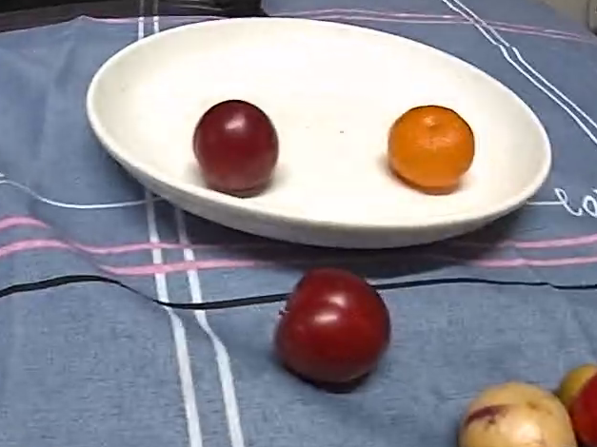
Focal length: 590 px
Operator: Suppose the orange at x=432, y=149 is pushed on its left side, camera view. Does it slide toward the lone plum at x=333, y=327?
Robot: No
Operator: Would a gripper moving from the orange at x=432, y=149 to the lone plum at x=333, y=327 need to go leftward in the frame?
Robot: Yes
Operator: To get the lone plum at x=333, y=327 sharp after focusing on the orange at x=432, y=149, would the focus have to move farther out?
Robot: No
